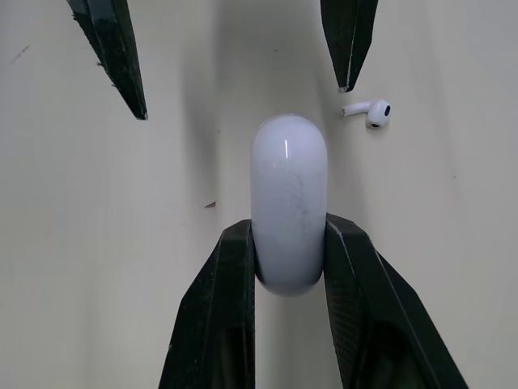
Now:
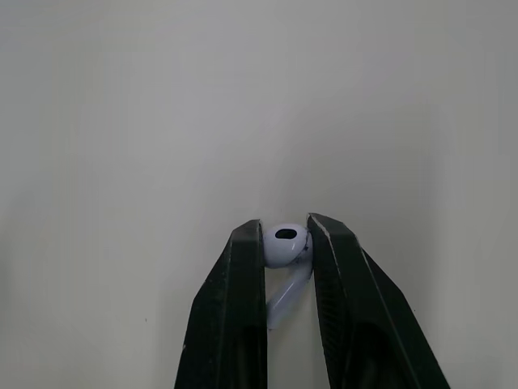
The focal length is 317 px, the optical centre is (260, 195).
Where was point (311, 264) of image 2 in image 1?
on the gripper
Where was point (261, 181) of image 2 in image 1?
out of view
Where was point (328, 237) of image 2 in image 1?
on the gripper
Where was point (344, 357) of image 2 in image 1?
on the gripper
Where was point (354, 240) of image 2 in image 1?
on the gripper
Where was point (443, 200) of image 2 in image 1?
out of view
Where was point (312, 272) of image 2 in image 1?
on the gripper
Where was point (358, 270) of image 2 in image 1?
on the gripper
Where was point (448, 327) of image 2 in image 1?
out of view
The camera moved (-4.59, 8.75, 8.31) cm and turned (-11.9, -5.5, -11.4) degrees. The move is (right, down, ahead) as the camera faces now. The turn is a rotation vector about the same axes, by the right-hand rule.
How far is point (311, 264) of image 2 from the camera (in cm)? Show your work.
Same point in image 1: it moves with the camera, so can't triangulate
Depth by eye ≈ 9.2 cm
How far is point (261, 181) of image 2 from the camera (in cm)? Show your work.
Same point in image 1: out of view, so can't triangulate
Depth by eye ≈ 10.1 cm
